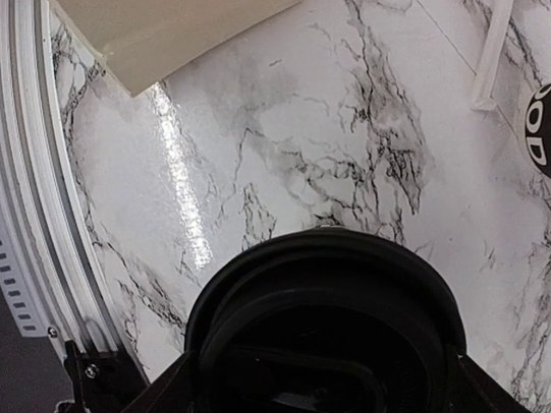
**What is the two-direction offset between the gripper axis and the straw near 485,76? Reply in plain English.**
The sideways and vertical offset from the gripper's axis to the straw near 485,76 is 0.105 metres to the right and 0.068 metres up.

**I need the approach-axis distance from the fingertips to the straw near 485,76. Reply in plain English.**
The gripper's remaining advance to be level with the straw near 485,76 is 0.147 metres.

